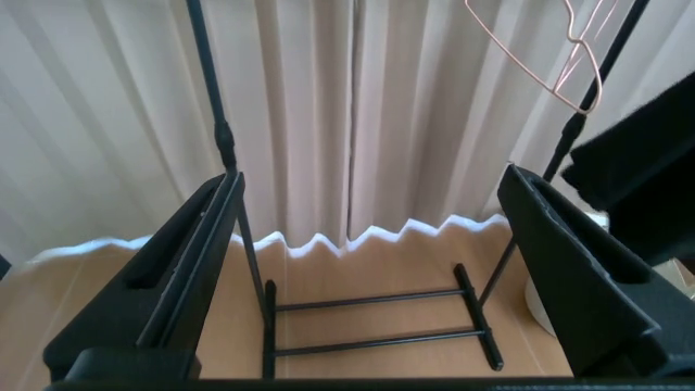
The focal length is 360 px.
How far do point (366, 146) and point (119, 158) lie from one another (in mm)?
815

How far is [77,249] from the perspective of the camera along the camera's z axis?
4.827ft

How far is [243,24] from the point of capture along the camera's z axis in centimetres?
91.4

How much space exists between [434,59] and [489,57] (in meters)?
0.160

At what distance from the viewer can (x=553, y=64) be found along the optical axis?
43.60 inches

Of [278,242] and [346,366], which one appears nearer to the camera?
[346,366]

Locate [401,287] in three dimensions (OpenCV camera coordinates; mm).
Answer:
(220, 366, 1406)

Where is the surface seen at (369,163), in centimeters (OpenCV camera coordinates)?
(8.7, -10.9, 128.0)

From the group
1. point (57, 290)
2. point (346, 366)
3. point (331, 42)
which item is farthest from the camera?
point (57, 290)

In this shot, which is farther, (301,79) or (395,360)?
(395,360)

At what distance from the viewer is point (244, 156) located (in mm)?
1194

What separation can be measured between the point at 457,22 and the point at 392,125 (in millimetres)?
354

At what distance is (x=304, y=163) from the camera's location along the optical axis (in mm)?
1239

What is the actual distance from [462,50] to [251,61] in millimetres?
609

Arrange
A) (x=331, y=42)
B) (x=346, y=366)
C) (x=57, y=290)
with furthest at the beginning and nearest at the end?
(x=57, y=290) → (x=346, y=366) → (x=331, y=42)

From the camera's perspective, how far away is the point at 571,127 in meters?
0.765

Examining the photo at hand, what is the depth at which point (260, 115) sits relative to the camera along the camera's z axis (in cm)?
109.8

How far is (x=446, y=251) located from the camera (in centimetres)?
153.8

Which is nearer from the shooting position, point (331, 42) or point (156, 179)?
point (331, 42)

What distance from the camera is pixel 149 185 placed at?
4.157 ft

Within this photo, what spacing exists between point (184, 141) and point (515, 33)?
1064 mm

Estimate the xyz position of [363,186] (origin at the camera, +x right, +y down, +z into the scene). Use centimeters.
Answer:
(6.7, -2.9, 133.5)

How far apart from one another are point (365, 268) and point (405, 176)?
16.63 inches
